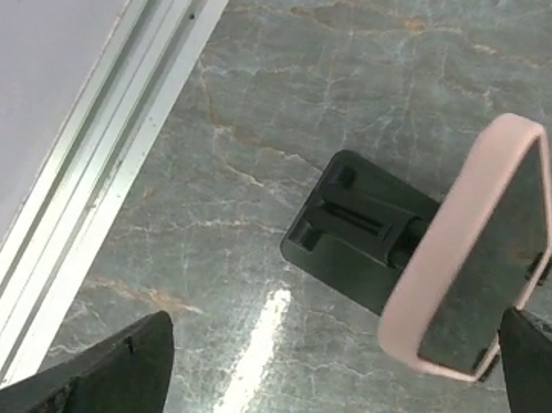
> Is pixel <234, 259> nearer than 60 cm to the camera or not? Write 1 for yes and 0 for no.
1
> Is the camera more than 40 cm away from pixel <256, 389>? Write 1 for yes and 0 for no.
0
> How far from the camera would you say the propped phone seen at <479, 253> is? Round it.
about 16 cm
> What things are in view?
A pink-edged phone-like object, a black stand, a metal track, gripper fingers, a marbled surface
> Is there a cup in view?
No, there isn't.
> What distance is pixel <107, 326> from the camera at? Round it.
about 35 cm
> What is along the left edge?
A pale metal track or frame
